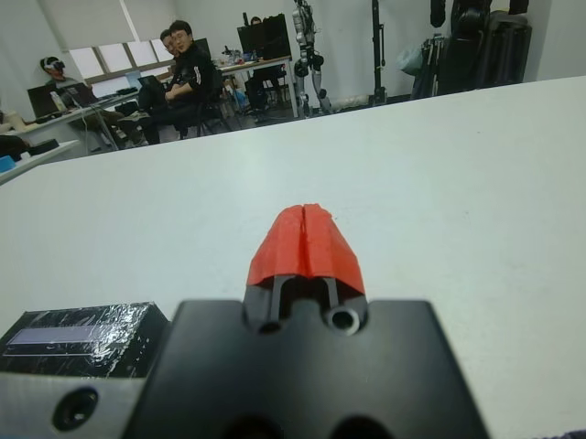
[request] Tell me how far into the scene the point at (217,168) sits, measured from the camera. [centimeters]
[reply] roughly 43.6 centimeters
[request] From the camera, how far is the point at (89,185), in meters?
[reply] roughly 0.487 meters
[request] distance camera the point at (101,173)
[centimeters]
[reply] roughly 53.6 centimeters
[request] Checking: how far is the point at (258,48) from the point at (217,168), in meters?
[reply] roughly 2.844 meters
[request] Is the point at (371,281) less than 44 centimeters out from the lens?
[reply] yes
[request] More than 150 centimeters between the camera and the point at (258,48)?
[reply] yes
